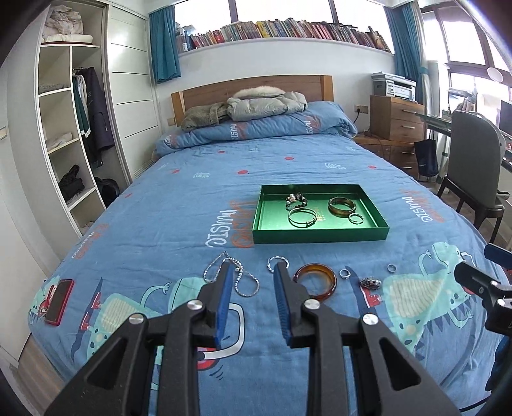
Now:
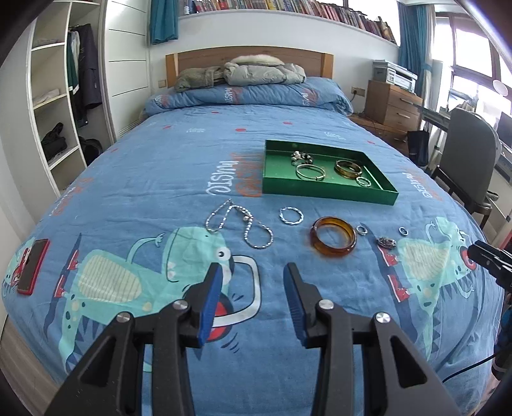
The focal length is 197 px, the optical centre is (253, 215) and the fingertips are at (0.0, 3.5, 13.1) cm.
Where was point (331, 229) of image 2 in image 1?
[314, 275]
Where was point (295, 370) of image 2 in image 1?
[267, 397]
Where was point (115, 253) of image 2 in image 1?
[130, 297]
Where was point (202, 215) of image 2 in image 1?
[201, 267]
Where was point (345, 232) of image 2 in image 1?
[327, 277]
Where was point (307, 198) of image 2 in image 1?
[294, 245]
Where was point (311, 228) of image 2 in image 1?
[293, 277]
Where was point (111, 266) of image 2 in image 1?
[128, 308]
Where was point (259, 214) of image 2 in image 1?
[249, 265]
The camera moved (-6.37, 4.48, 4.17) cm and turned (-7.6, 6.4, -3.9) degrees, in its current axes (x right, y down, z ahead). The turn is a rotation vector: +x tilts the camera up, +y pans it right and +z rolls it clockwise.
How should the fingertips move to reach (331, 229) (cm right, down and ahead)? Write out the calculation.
Same point in image 1: (314, 275)
Lens distortion: small
Without the rotation = (314, 275) rotated by (7.6, -6.4, 3.9) degrees = (286, 249)
Shift in x = 286 - 331 = -45 px
Pixels from centre = 286 - 253 = 33 px
Depth = (focal length * move right - pixels from centre * move ahead) / shift = (197 * (-6.37) - 33 * 4.17) / (-45) = (-1254.89 - 137.61) / (-45) = -1392.5 / (-45) = 30.9 cm
Right of the camera: about 13.0 cm
Down from the camera: about 2.3 cm
From the fingertips = (right, down, depth) - fingertips = (13.0, 2.3, 30.9) - (0.0, 3.5, 13.1) = (13.0, -1.2, 17.8) cm
Is that point where the fingertips would close? no
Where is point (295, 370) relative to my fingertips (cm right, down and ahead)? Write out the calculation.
Same point in image 1: (267, 397)
Lens distortion: too large to triangulate
Estimated depth: about 15.9 cm
Right of the camera: about 4.5 cm
Down from the camera: about 16.5 cm
From the fingertips = (right, down, depth) - fingertips = (4.5, 16.5, 15.9) - (0.0, 3.5, 13.1) = (4.5, 13.0, 2.8) cm
Is that point where the fingertips would close? no
